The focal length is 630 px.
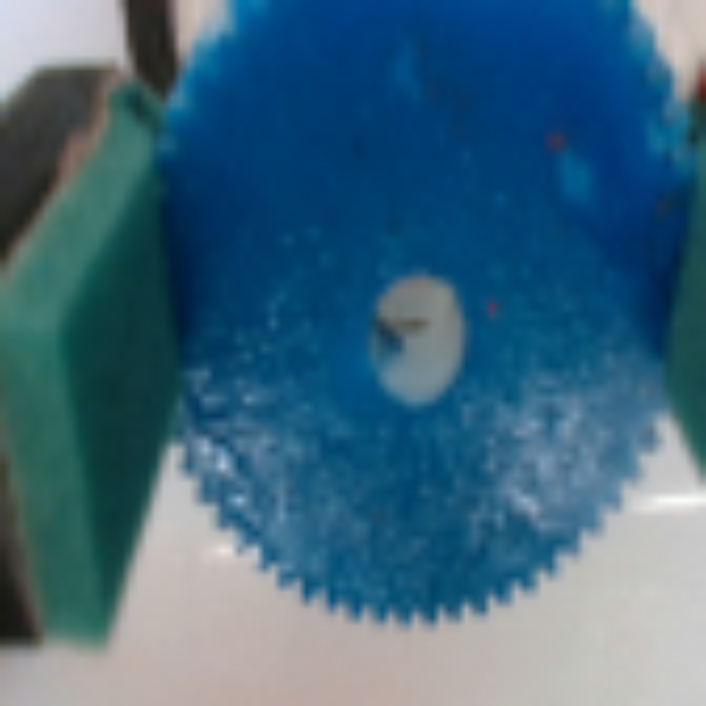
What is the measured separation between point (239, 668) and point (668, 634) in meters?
0.276

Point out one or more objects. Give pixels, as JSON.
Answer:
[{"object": "blue gear", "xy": [399, 382]}]

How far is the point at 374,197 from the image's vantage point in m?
0.092

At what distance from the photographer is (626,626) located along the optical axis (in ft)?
1.161

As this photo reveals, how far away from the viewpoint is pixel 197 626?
1.237ft

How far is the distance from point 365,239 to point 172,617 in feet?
1.183

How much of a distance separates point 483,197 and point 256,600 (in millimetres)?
346

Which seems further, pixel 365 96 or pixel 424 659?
pixel 424 659

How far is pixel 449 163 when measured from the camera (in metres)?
0.090

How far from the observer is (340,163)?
0.090 meters

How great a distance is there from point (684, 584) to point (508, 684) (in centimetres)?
12.8

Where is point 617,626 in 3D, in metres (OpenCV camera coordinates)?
(0.163, 0.168, 0.354)

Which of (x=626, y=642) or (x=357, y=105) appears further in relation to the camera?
(x=626, y=642)

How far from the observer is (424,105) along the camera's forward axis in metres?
0.087

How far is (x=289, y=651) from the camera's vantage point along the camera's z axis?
0.371 m

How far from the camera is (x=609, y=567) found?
14.06 inches

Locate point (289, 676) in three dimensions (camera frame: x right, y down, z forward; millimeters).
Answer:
(-42, 206, 375)
